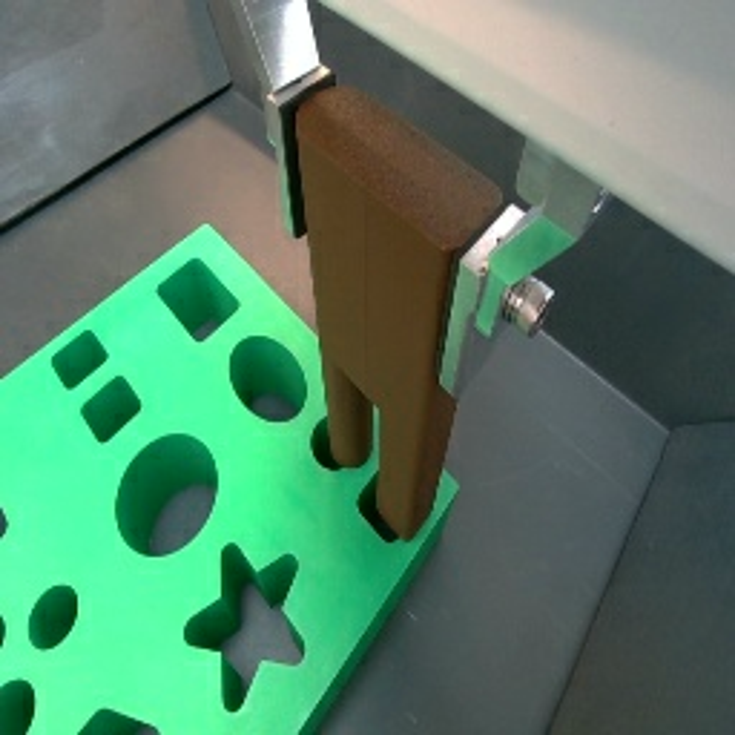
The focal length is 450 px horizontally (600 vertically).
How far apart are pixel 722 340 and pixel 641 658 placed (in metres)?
0.16

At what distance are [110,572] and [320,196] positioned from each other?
17.8 centimetres

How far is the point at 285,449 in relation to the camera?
24.9 cm

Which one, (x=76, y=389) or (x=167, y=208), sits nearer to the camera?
(x=76, y=389)

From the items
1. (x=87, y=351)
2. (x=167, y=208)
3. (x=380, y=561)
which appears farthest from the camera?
(x=167, y=208)

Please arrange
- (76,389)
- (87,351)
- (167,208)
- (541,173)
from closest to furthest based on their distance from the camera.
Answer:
(541,173) → (76,389) → (87,351) → (167,208)

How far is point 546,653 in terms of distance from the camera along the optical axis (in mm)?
252

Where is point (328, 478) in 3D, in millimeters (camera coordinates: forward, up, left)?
(243, -45, 16)

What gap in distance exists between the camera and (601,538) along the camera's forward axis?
283mm

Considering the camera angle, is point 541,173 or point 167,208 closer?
point 541,173

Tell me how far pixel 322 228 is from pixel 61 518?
7.47 inches

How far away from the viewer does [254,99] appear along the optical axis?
482 millimetres

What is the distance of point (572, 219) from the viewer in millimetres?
90

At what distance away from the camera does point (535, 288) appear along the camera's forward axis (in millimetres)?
104

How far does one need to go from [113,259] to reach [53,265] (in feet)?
0.16

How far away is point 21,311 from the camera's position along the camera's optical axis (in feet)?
1.16

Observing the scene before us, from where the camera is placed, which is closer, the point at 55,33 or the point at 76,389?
the point at 76,389

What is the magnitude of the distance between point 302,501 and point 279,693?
68 mm

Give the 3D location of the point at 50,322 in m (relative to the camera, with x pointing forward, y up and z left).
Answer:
(0.348, 0.026, 0.242)

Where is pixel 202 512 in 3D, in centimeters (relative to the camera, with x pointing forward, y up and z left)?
(28.0, -6.8, 9.8)

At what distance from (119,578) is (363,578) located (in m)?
0.12

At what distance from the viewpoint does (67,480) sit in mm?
238

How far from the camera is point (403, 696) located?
24.1 centimetres
